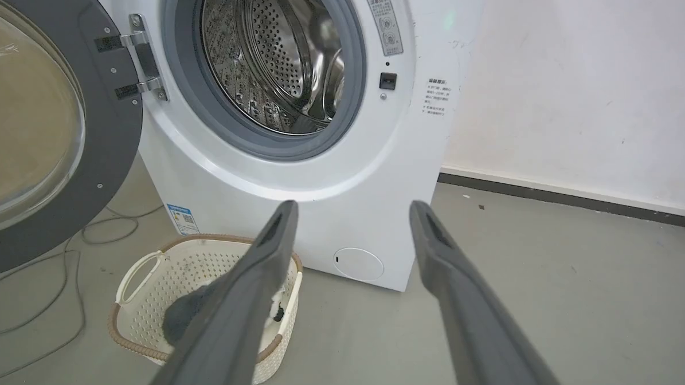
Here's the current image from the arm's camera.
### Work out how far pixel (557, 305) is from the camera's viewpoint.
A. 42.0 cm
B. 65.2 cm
B.

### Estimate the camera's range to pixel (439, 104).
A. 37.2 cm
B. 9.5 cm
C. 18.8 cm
A.

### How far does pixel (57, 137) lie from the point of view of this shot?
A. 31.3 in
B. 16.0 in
B.

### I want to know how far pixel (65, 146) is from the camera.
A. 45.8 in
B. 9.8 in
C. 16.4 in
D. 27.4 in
C.

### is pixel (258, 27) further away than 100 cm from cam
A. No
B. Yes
A.

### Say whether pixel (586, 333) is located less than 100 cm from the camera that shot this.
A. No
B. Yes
B.

